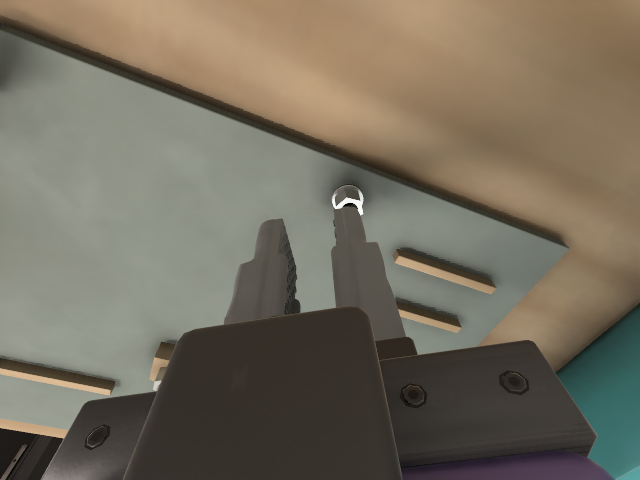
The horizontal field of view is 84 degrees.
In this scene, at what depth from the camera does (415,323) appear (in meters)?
0.25

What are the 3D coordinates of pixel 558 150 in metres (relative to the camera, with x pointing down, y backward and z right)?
(-0.048, -0.191, 0.128)

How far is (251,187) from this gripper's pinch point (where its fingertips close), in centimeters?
5.4

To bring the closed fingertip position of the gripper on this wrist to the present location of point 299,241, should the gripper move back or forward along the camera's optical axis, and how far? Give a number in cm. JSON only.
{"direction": "forward", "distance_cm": 5.2}

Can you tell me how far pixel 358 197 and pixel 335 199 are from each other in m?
0.01

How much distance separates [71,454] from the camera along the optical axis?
0.07 m

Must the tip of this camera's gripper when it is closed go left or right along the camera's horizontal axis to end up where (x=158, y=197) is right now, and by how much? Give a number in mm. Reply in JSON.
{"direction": "left", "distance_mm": 85}

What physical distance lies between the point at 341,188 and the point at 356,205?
0.01 m

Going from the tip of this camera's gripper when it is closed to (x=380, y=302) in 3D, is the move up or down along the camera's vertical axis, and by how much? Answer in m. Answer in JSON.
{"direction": "down", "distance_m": 0.017}

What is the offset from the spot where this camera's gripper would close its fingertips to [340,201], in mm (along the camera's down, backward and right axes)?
(-20, -24, 13)

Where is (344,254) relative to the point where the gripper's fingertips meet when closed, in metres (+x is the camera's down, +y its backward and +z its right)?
(0.005, 0.037, 0.011)

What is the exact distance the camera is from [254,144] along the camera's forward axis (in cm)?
17.7

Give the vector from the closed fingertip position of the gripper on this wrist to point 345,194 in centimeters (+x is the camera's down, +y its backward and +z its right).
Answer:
(-2.3, -2.5, 1.6)

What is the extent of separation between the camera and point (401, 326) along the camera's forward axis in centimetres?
9.1

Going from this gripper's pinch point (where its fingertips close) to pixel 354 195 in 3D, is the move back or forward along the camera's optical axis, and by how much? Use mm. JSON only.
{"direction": "forward", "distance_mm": 26}

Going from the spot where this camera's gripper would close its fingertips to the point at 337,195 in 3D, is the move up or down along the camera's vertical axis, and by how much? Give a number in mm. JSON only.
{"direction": "up", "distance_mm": 24}

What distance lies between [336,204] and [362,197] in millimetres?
17

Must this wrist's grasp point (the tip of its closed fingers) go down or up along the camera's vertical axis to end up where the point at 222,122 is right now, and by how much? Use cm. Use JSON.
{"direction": "up", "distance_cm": 5.6}

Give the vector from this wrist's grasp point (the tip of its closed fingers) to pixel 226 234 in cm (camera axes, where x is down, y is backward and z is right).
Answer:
(-0.3, -4.8, -5.2)

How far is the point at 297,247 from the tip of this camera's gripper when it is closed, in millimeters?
55
